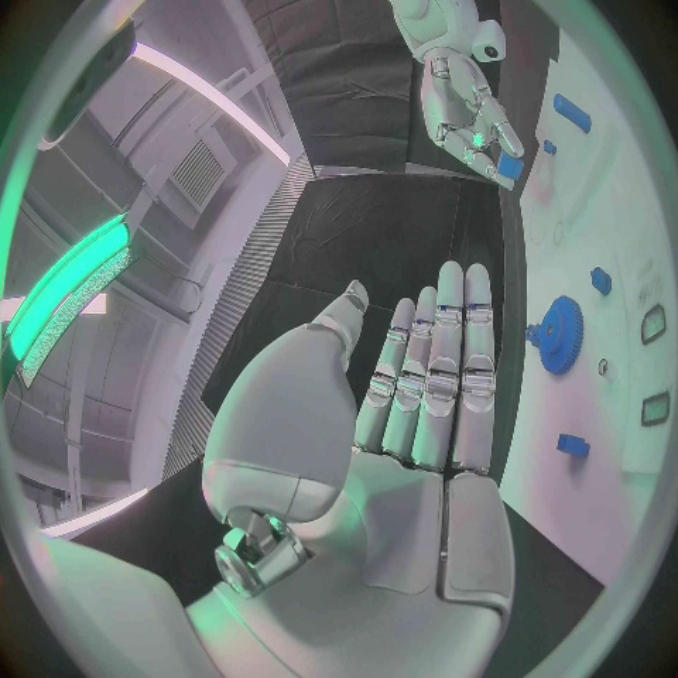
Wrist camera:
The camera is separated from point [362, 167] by 42 inches.
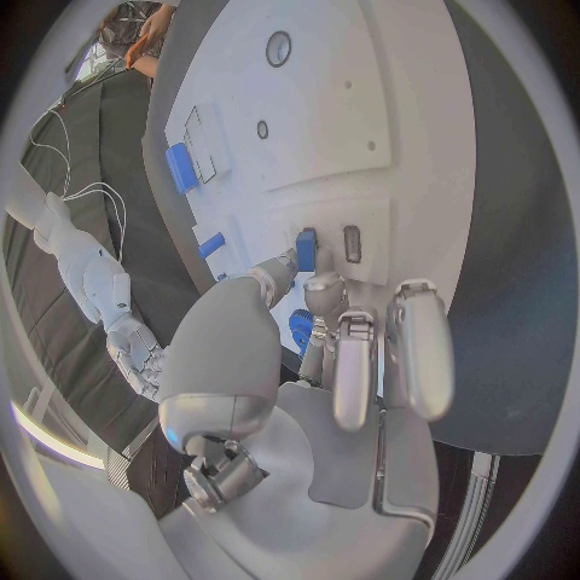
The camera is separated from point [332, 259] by 5 inches.
